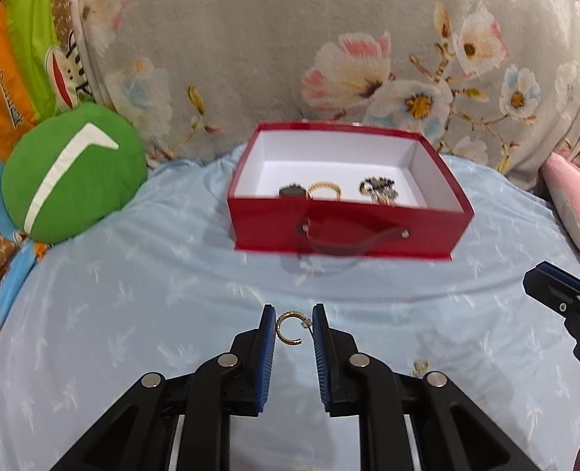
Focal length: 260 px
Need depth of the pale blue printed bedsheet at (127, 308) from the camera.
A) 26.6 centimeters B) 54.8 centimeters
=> A
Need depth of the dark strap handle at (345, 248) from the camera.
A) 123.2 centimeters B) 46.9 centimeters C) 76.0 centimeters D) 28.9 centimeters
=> D
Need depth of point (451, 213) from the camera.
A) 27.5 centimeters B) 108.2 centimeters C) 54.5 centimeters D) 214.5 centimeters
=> A
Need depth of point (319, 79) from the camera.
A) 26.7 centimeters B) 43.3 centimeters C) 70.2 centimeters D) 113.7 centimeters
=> B
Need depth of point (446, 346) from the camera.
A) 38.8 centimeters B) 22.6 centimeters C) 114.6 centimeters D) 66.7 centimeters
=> B
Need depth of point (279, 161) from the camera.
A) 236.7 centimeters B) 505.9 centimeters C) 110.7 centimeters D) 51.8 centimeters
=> D
